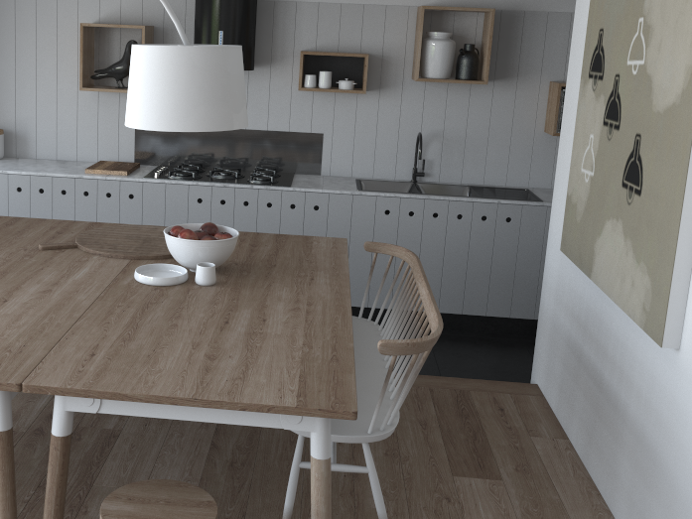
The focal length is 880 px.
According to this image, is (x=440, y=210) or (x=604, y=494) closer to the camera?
(x=604, y=494)

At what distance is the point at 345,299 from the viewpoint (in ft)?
11.1

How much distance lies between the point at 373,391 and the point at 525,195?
2968 millimetres

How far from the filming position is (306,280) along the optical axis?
3.60 metres

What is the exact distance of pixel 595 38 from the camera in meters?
3.86

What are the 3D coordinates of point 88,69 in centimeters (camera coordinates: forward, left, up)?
(587, 178, 131)

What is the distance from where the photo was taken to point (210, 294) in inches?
131

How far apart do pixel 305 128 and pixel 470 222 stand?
133 cm

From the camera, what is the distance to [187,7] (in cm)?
591

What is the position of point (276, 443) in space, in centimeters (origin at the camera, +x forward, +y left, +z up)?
(383, 30, -79)

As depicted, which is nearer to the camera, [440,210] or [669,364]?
[669,364]

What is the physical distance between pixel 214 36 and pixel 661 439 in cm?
371

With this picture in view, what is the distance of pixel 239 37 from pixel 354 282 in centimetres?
177

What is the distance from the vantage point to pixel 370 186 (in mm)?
6124

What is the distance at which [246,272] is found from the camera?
144 inches

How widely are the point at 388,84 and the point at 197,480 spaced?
3.45m

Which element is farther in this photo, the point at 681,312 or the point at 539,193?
the point at 539,193

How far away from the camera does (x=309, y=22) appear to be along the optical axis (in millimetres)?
5948

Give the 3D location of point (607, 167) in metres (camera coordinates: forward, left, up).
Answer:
(3.62, -1.03, 0.37)

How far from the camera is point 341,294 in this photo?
11.3ft

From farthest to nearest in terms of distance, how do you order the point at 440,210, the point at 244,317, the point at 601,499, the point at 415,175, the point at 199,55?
the point at 415,175 > the point at 440,210 > the point at 601,499 > the point at 244,317 > the point at 199,55

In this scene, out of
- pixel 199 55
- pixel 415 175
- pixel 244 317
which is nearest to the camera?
pixel 199 55

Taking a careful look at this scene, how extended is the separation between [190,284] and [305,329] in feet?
2.11
